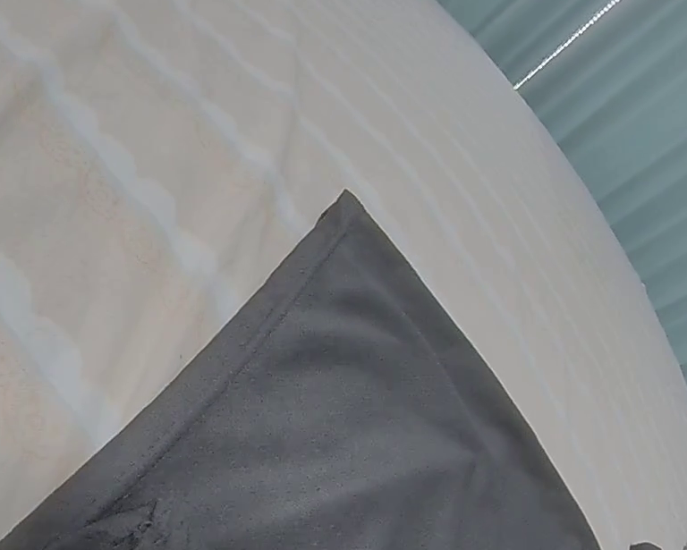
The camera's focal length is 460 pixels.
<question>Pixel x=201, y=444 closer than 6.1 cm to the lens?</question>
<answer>No.</answer>
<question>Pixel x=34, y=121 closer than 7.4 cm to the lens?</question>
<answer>No.</answer>
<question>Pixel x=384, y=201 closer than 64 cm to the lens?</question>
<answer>Yes.</answer>
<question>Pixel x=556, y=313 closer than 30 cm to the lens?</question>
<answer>No.</answer>
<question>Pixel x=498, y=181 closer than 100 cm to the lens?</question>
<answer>Yes.</answer>
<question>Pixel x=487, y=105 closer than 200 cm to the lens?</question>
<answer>Yes.</answer>
